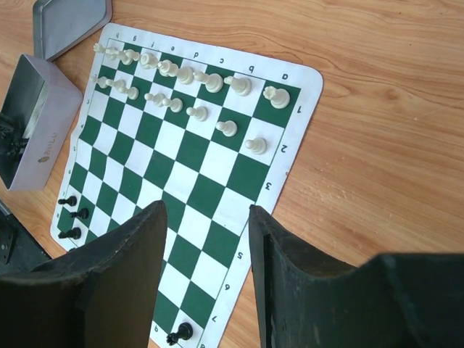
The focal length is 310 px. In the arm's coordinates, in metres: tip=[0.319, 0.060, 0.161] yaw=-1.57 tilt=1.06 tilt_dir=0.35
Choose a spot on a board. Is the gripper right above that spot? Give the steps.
Board: pixel (150, 155)
Spot straight below the gripper: (301, 203)
Gap right in the picture: about -0.183 m
Gap up in the picture: about 0.058 m
Picture right, in the arm's axes = (cos(yaw), sin(yaw)) = (cos(-1.57), sin(-1.57)) = (0.001, -1.000)
Picture up, in the arm's axes = (-sin(yaw), cos(yaw)) = (1.000, 0.001)
Move = gap right * picture right + gap up * picture up = -0.183 * (0.001, -1.000) + 0.058 * (1.000, 0.001) = (0.058, 0.183) m
New position = tip + move = (0.319, 0.060) + (0.058, 0.183) = (0.377, 0.243) m
Length of the move = sqrt(0.058^2 + 0.183^2) = 0.192 m
Lined up (within 0.02 m)? 0.192 >= 0.02, so no
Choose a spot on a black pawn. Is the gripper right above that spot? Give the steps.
Black pawn: pixel (184, 333)
Spot straight below the gripper: (301, 203)
Gap right in the picture: about -0.128 m
Gap up in the picture: about -0.136 m
Picture right, in the arm's axes = (cos(yaw), sin(yaw)) = (cos(-1.57), sin(-1.57)) = (0.001, -1.000)
Picture up, in the arm's axes = (-sin(yaw), cos(yaw)) = (1.000, 0.001)
Move = gap right * picture right + gap up * picture up = -0.128 * (0.001, -1.000) + (-0.136) * (1.000, 0.001) = (-0.136, 0.128) m
New position = tip + move = (0.319, 0.060) + (-0.136, 0.128) = (0.183, 0.188) m
Length of the move = sqrt((-0.136)^2 + 0.128^2) = 0.187 m
Lined up (within 0.02 m)? 0.187 >= 0.02, so no
